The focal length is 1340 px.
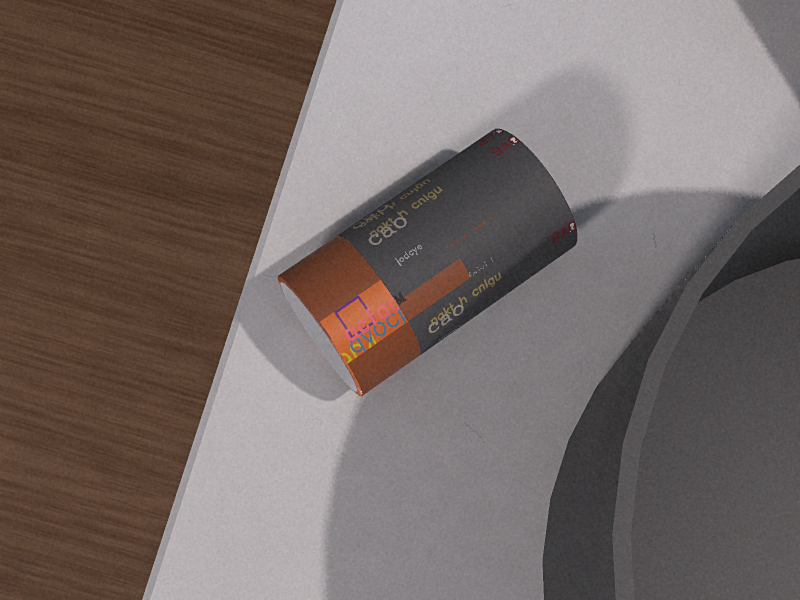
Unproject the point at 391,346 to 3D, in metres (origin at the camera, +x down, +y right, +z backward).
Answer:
(0.010, -0.002, -0.291)

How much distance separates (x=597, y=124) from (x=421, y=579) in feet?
0.391

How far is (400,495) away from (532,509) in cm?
3.1

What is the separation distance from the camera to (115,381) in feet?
3.784

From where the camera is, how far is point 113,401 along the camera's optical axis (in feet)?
3.771

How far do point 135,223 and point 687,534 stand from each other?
937 mm

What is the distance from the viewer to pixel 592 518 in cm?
24.0

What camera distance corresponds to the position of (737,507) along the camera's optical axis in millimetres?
309

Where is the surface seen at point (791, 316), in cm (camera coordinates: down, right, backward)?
(0.4, 9.3, -32.0)

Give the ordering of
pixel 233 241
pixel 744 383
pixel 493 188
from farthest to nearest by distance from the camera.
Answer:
pixel 233 241, pixel 744 383, pixel 493 188

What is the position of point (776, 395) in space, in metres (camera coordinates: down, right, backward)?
(0.022, 0.088, -0.315)

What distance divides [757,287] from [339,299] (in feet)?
0.342

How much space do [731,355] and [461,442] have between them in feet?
0.220

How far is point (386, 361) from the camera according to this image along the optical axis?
11.51 inches

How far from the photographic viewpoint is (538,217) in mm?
295

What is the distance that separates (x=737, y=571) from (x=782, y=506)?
19 millimetres

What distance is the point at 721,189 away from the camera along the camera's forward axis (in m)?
0.331

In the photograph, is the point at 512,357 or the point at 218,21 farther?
the point at 218,21

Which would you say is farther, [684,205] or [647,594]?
[684,205]

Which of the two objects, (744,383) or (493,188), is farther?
(744,383)

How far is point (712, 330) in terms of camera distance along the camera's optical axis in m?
0.318

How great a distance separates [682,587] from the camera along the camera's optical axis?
304 millimetres

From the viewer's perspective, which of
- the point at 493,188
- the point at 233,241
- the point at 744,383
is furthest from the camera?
the point at 233,241
